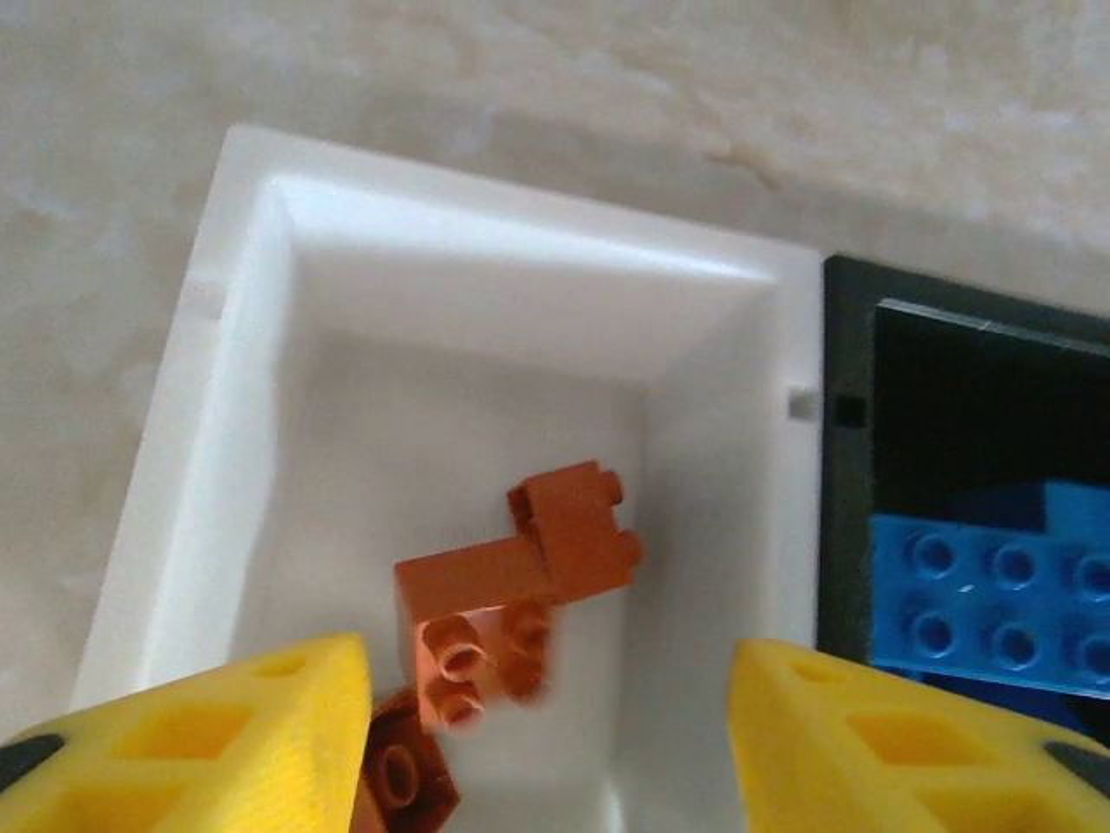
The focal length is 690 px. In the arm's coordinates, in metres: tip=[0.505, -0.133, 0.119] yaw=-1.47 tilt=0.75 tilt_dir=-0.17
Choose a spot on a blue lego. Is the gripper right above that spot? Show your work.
Blue lego: pixel (996, 606)
Going straight down, the gripper lands at: (485, 646)
Error right in the image: about 0.102 m
Error up in the image: about 0.009 m
Image right, in the arm's axes = (cos(yaw), sin(yaw)) = (cos(-1.47), sin(-1.47)) = (0.101, -0.995)
Image up, in the arm's axes = (-sin(yaw), cos(yaw)) = (0.995, 0.101)
Move = error right * image right + error up * image up = 0.102 * (0.101, -0.995) + 0.009 * (0.995, 0.101) = (0.019, -0.101) m
Target = tip + move = (0.505, -0.133) + (0.019, -0.101) = (0.524, -0.234) m
Distance to move = sqrt(0.019^2 + (-0.101)^2) = 0.103 m
Lined up (within 0.02 m)? 0.103 >= 0.02, so no
